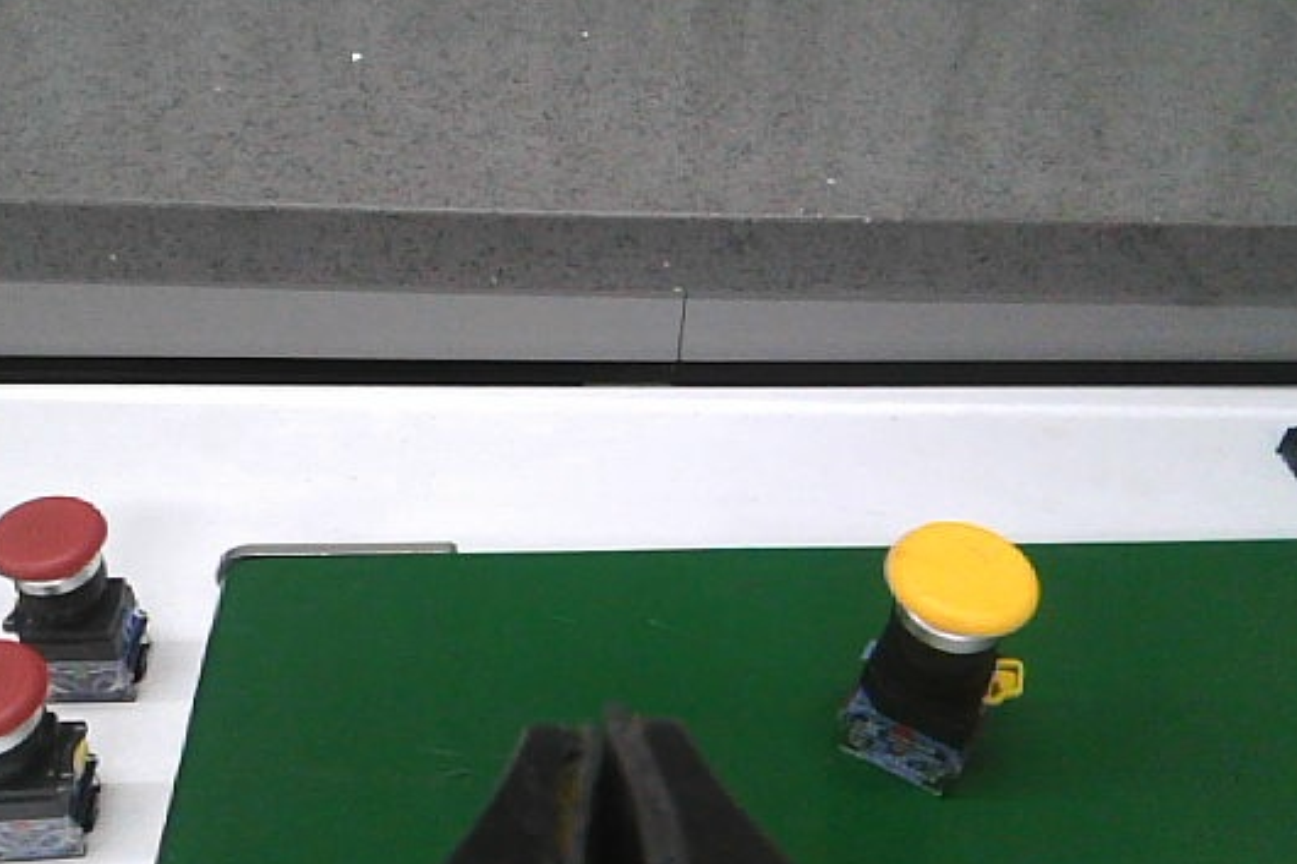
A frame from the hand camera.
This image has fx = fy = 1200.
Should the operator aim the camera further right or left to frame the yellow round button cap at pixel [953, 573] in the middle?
Right

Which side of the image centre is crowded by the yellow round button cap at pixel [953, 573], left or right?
Right

